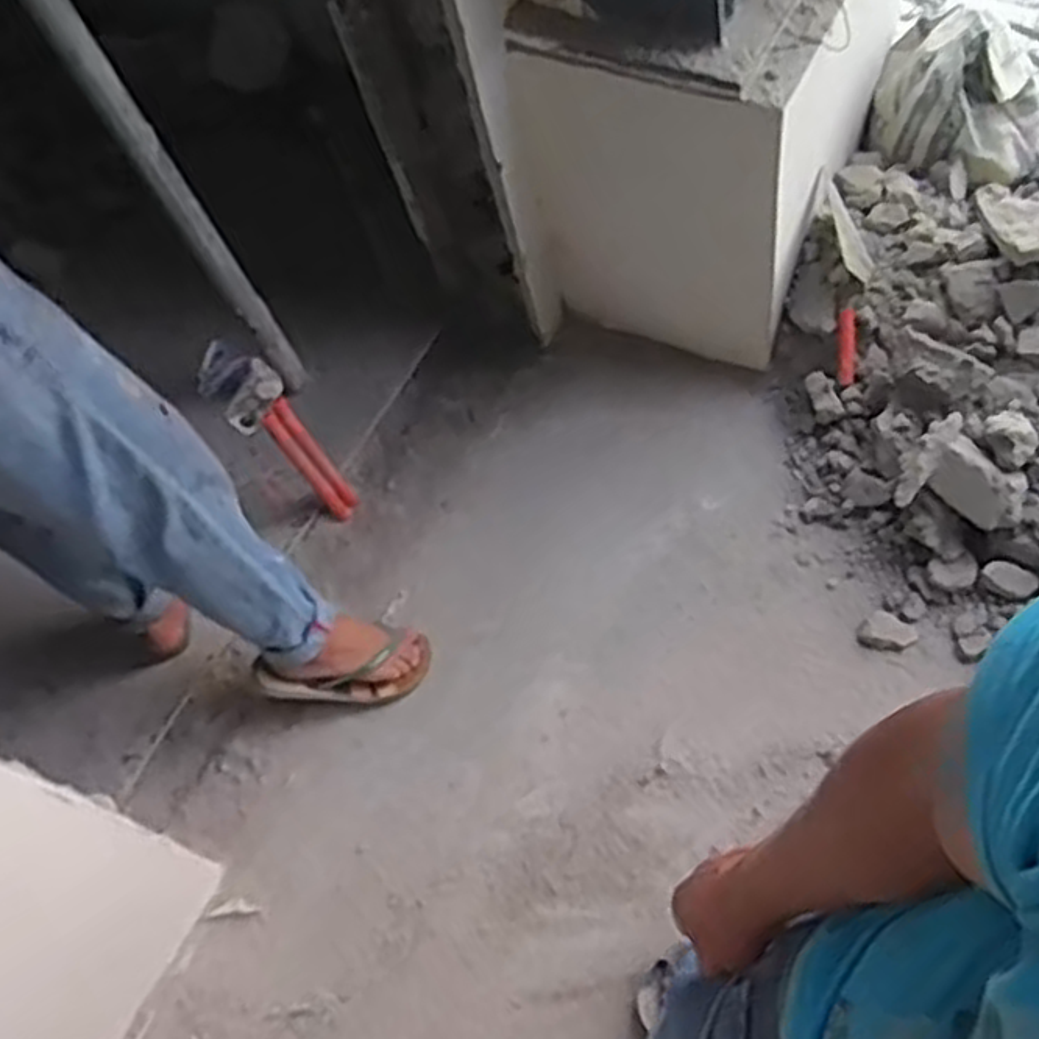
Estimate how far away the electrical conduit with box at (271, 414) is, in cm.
163.0
